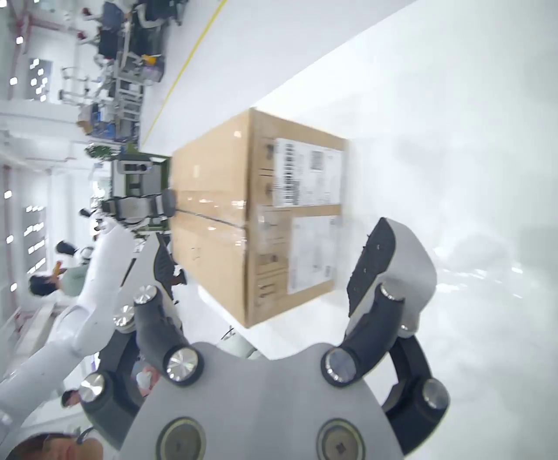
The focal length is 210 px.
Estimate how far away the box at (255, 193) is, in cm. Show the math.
Actual size: about 23.1 cm
Edge pixels: (247, 326), (261, 113)
Apparent size = sqrt((261 - 247)^2 + (326 - 113)^2) = 213 px
Depth = focal length * actual size / apparent size = 210 * 23.1 / 213 = 22.8 cm
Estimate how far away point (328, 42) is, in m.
1.009
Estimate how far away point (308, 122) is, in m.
0.357
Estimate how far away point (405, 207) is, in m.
0.242
